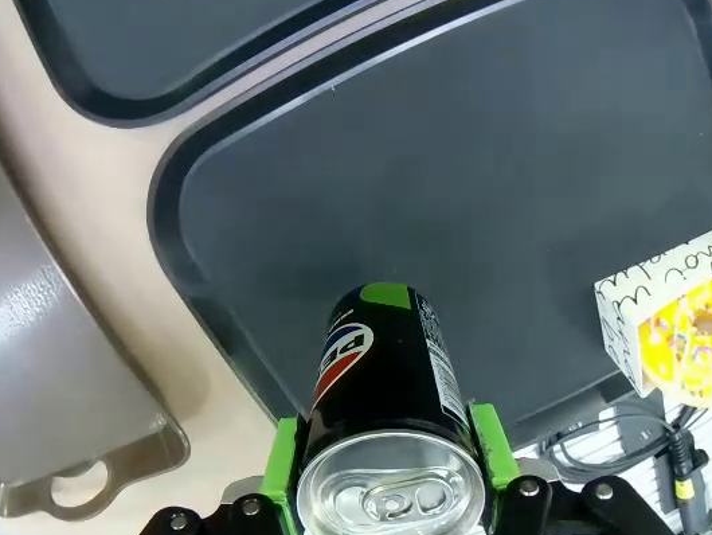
1. How much larger is the depth of the surface at (282, 221) than that of the Pepsi can seen at (384, 379)?
A: 17.9cm
B: 8.0cm
C: 11.9cm
D: 26.8cm
C
2. Along the viewing direction, how far away is the surface at (218, 315)?
A: 26.6cm
B: 45.3cm
A
3. Estimate how far from the lens the surface at (355, 191) is.
A: 37.5cm
B: 15.9cm
C: 24.4cm
D: 10.4cm
C
4. Calculate the distance from the surface at (355, 191) to the Pepsi can seen at (384, 379).
A: 13.4cm
B: 3.4cm
C: 6.7cm
D: 26.5cm
A
5. How far from the camera would you say the surface at (151, 131) is?
A: 14.8cm
B: 23.3cm
B
6. Of the surface at (693, 444) and the surface at (246, 12), which has the smaller depth?
A: the surface at (246, 12)
B: the surface at (693, 444)
A
